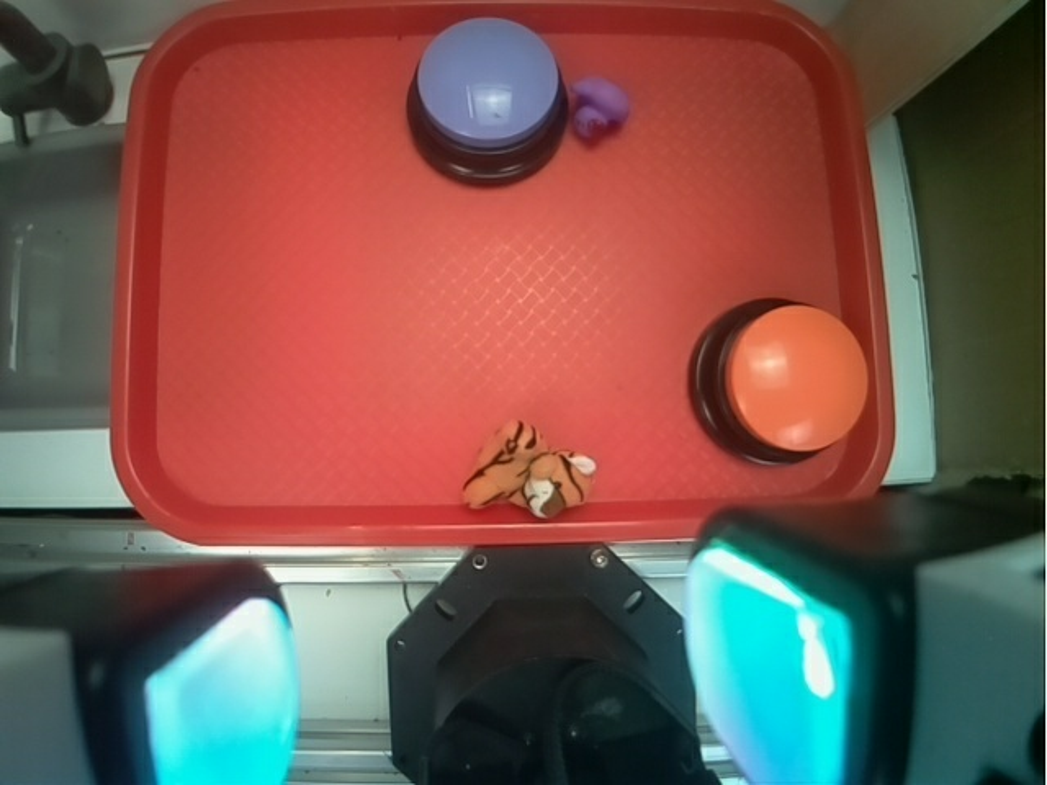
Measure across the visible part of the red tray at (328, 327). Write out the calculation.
Actual size ≈ 41.1 cm
Opposite edges: (118, 273), (880, 273)
Apparent size = 880 - 118 = 762 px
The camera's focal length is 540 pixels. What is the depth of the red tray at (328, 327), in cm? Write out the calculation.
Distance from the camera = focal length × actual size / apparent size = 540 × 41.1 / 762 = 29.1 cm
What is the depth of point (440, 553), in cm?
28.4
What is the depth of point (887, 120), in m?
0.312
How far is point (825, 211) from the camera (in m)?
0.302
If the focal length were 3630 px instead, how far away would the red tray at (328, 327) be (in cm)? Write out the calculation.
Distance from the camera = focal length × actual size / apparent size = 3630 × 41.1 / 762 = 195.8 cm
